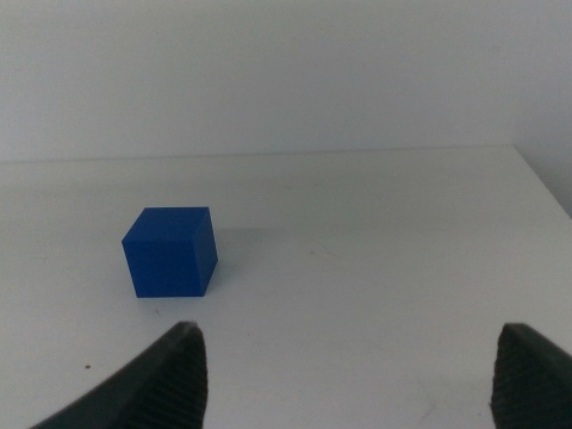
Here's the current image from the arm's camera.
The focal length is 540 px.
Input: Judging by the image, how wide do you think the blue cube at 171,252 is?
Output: About 7.1 cm, judging by the image.
